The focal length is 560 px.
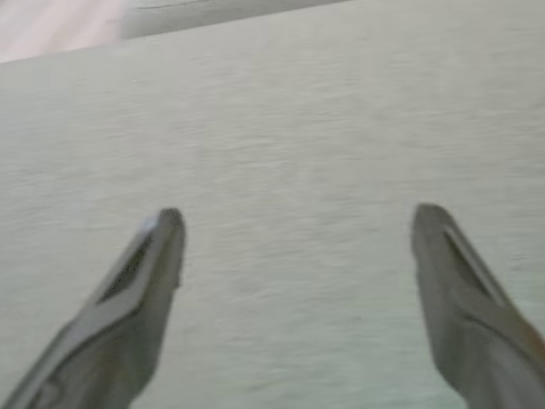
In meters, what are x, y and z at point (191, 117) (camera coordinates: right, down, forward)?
(-0.040, -0.043, 0.274)

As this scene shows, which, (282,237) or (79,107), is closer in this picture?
(282,237)

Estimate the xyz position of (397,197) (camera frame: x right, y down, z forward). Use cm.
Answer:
(4.5, -0.3, 20.4)

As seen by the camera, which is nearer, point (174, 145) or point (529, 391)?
point (529, 391)

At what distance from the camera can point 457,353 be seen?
3.23 inches

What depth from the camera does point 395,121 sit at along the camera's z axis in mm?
235

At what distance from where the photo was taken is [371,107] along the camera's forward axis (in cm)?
24.7

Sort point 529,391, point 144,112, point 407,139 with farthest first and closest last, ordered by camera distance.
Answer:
point 144,112
point 407,139
point 529,391

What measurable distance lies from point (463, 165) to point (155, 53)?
218 mm

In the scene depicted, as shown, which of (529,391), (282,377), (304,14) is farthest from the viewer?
(304,14)

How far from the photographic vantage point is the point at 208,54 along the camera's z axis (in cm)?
33.2

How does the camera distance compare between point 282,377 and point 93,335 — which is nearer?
point 93,335

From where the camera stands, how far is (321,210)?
0.207m

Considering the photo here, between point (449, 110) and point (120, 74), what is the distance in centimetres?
19.7

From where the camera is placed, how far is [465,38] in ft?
0.914

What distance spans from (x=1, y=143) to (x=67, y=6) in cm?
146.4

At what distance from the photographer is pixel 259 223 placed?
210 mm

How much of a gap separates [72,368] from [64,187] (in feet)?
0.637

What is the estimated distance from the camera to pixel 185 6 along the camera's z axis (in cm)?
52.9

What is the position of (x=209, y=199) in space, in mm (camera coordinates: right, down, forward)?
(-25, -2, 225)

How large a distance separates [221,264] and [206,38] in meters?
0.200

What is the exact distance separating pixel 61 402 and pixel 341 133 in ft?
0.608

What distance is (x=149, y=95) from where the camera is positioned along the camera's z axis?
30.2 centimetres
